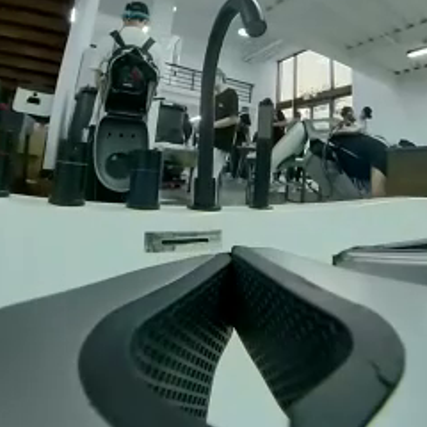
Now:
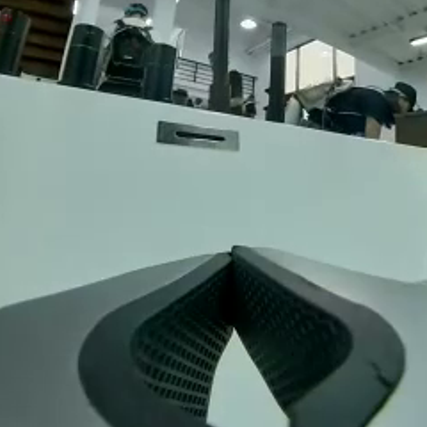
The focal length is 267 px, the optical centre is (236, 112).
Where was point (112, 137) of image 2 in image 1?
[105, 252]
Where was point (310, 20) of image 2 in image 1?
[307, 33]
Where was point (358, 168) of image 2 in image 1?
[340, 237]
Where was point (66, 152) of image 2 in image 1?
[65, 267]
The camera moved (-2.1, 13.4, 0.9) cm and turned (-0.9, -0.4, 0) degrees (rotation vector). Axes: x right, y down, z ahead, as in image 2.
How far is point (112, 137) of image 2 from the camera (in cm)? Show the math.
Same point in image 1: (105, 252)
Lens distortion: too large to triangulate
Estimated depth ~ 27.5 cm
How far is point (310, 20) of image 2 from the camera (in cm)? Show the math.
Same point in image 1: (307, 33)
Lens distortion: too large to triangulate
Estimated depth ~ 407.2 cm
